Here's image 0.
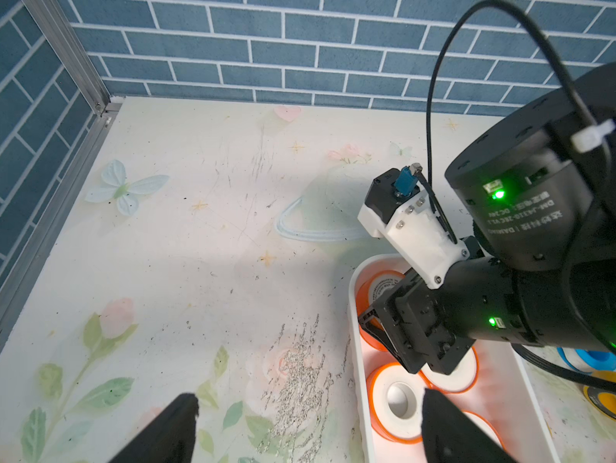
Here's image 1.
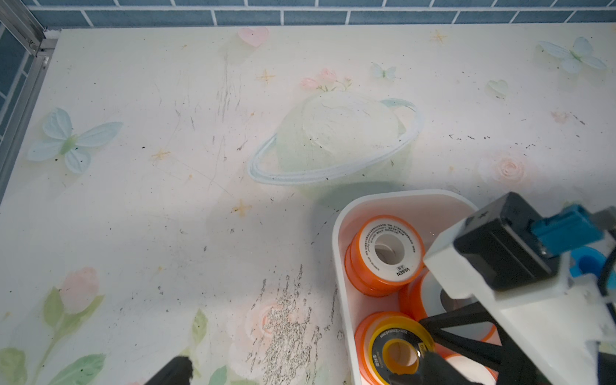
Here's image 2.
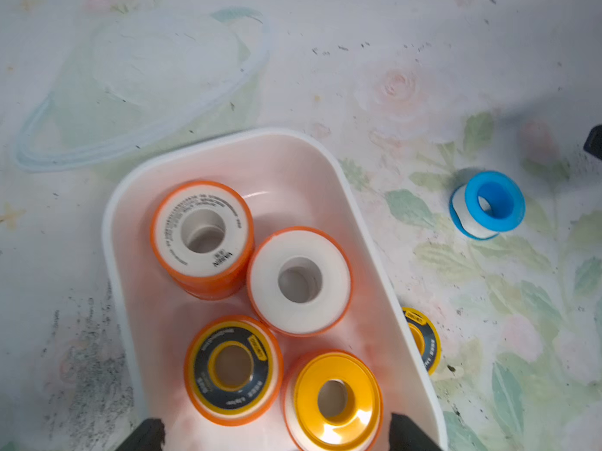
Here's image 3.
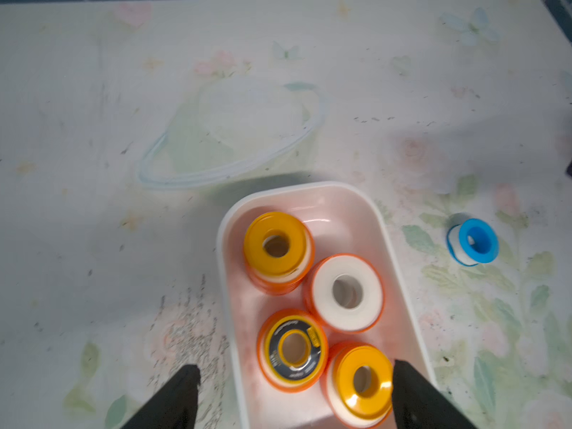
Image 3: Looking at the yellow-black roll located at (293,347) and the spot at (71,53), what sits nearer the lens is the yellow-black roll located at (293,347).
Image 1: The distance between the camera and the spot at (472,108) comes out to 0.425 m.
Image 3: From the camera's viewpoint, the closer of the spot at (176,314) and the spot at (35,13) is the spot at (176,314).
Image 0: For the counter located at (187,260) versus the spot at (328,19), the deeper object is the spot at (328,19).
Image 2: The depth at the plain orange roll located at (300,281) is 0.224 m.
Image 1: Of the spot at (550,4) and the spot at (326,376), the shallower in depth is the spot at (326,376).
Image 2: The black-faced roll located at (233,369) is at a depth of 0.188 m.
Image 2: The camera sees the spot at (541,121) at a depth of 0.346 m.
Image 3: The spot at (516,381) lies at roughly 0.263 m from the camera.
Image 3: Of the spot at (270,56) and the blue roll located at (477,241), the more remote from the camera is the spot at (270,56).
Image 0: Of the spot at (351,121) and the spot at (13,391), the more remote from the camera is the spot at (351,121).
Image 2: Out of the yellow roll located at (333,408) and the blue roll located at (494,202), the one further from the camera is the blue roll.
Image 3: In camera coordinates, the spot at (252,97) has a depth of 0.357 m.
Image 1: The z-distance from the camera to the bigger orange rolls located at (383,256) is 0.270 m.
